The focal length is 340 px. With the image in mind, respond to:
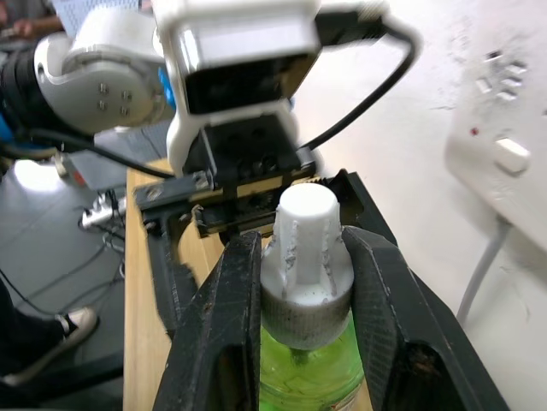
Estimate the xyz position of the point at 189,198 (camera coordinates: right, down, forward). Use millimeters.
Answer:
(-33, -2, 134)

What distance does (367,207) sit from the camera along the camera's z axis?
5.61 inches

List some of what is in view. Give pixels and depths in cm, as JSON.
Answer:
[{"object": "white ribbed cap", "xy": [302, 265], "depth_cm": 7.9}]

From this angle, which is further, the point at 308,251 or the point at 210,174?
the point at 210,174

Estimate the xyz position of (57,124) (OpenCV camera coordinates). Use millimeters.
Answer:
(-136, -50, 210)

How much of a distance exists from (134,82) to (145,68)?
0.41 inches

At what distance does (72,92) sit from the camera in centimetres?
19.5

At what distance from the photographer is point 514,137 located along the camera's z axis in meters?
0.214

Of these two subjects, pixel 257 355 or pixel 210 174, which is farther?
pixel 210 174

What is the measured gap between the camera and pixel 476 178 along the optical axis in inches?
10.22

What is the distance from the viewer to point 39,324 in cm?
94.0

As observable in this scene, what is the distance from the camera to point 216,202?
142 millimetres

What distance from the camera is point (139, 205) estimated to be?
130 mm

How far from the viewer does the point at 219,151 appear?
135mm

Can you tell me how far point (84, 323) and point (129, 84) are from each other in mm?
1000

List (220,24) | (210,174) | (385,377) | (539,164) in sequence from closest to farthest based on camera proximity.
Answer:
(385,377) < (220,24) < (210,174) < (539,164)

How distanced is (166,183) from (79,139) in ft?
0.405

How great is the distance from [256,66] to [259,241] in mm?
53
